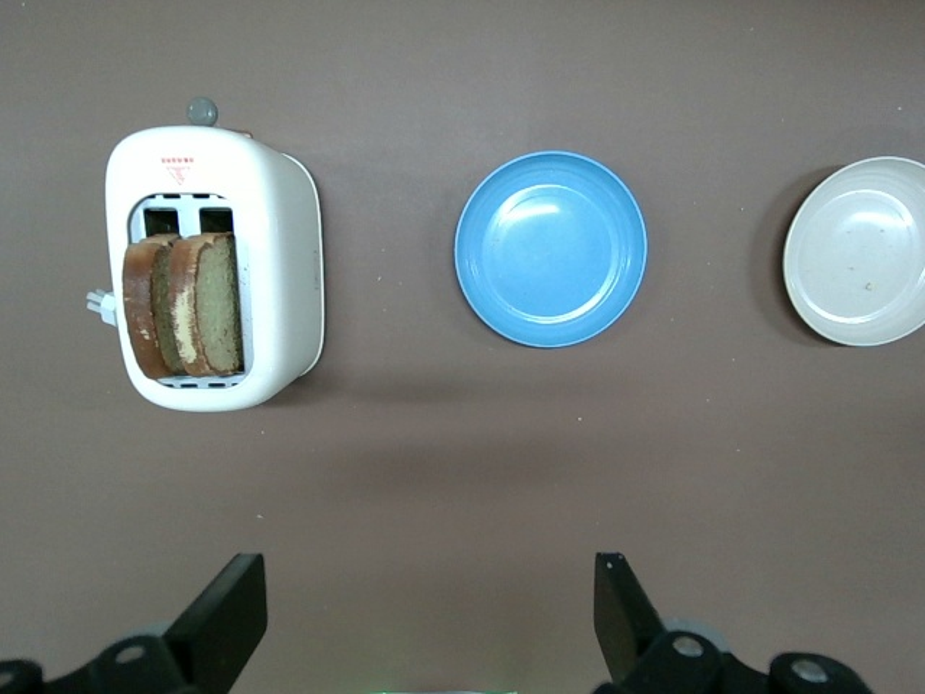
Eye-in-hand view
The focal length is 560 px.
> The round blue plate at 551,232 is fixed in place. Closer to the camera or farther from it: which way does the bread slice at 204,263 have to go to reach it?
Farther
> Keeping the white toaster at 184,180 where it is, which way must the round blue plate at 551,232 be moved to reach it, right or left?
Left
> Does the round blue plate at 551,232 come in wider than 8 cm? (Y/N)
Y
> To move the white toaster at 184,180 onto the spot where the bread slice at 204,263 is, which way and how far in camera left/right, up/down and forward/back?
Right 2.7 cm, then down 6.7 cm, then back 2.5 cm
